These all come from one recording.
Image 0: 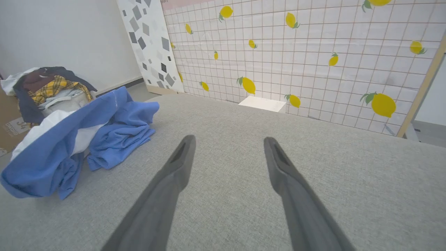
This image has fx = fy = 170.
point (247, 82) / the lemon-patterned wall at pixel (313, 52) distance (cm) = 34
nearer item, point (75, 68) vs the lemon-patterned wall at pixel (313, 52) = lemon-patterned wall at pixel (313, 52)
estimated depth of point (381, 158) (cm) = 23
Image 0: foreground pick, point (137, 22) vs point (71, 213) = point (71, 213)
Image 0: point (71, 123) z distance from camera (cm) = 22
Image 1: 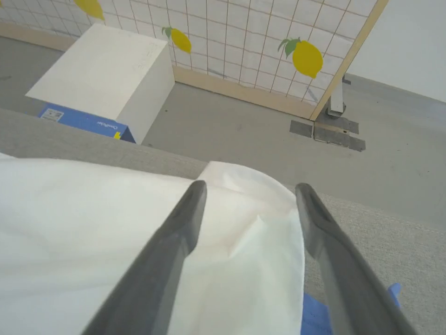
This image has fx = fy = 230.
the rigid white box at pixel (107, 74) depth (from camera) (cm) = 56
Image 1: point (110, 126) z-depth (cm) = 50
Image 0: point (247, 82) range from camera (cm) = 92
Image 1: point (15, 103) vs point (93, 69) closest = point (93, 69)
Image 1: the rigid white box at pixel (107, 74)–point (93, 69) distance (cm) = 4
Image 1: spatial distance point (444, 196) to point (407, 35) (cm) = 44
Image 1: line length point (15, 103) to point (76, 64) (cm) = 24
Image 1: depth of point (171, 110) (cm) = 66
